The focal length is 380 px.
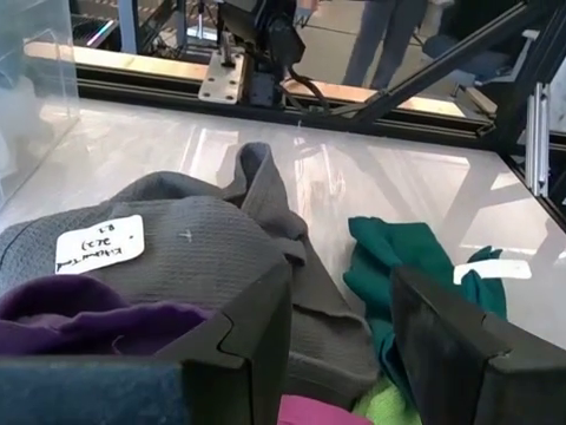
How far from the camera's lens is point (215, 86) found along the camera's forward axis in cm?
54.7

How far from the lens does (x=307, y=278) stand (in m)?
0.294

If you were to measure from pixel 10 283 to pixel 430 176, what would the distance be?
0.436 metres

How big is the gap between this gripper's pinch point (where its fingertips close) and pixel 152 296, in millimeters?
139

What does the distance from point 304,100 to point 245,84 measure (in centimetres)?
9.5

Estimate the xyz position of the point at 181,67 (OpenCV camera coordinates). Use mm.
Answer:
(-159, -227, 614)

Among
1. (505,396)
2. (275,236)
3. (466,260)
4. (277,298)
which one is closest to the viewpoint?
(505,396)

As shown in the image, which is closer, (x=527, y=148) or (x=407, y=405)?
(x=407, y=405)

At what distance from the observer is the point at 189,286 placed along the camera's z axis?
219mm

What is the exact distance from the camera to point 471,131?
581 millimetres

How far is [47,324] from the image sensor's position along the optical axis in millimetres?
174

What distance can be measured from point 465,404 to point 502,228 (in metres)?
0.410

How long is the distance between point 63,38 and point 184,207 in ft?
0.892

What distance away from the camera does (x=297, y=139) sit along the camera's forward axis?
0.504 metres

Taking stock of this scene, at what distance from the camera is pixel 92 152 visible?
41.8 centimetres

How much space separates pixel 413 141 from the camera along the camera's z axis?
0.550 meters

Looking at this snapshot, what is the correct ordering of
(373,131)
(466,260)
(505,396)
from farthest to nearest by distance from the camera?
(373,131), (466,260), (505,396)

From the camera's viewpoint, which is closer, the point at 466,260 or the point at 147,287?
the point at 147,287

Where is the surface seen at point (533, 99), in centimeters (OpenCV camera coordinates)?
(34.6, -15.6, 50.1)

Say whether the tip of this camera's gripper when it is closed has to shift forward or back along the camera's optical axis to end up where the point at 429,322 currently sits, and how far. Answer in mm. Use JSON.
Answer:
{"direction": "back", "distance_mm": 31}

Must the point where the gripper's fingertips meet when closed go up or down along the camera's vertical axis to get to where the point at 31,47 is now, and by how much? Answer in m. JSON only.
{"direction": "up", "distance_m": 0.161}

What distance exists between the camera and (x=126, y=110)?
1.647ft

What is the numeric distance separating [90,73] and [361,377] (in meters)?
0.528

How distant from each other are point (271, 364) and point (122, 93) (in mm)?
517

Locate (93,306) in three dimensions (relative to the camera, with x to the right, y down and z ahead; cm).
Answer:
(-9.3, 4.7, 19.5)

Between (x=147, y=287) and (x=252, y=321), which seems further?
(x=147, y=287)

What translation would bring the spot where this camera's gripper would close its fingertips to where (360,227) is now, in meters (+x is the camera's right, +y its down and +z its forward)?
(0.049, -0.007, 0.217)
